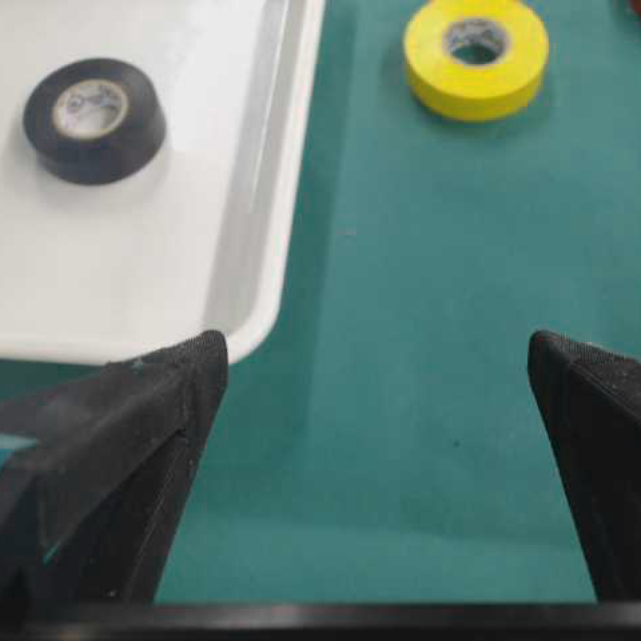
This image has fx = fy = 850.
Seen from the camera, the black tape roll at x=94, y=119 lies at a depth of 44 centimetres.
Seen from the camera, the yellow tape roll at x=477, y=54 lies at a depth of 46 centimetres.
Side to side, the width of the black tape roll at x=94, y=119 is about 6 centimetres.
